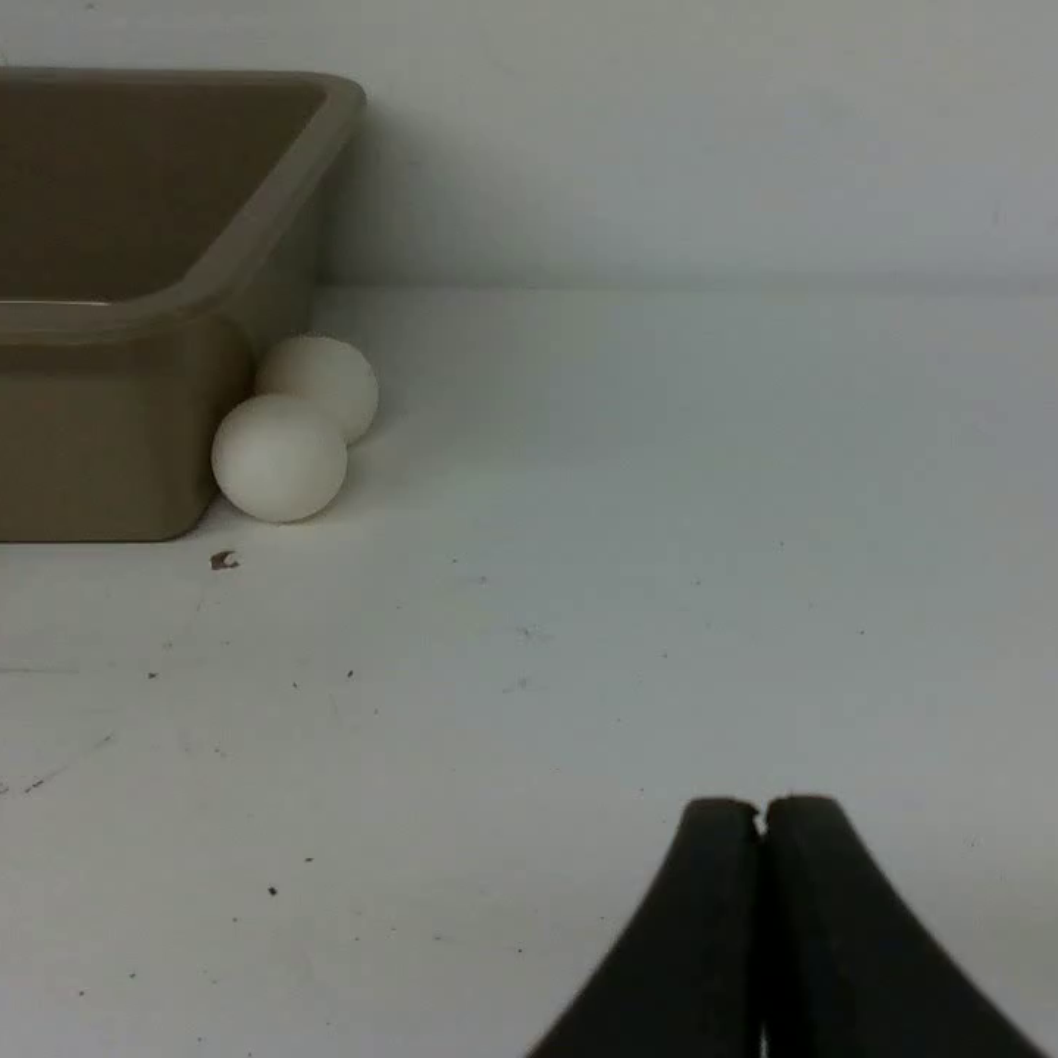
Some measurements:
<question>For my lab report, what is the width of the ball near [282, 457]?</question>
<answer>40 mm</answer>
<question>Give me the range from the camera to the ball near [282, 457].</question>
<answer>411 mm</answer>
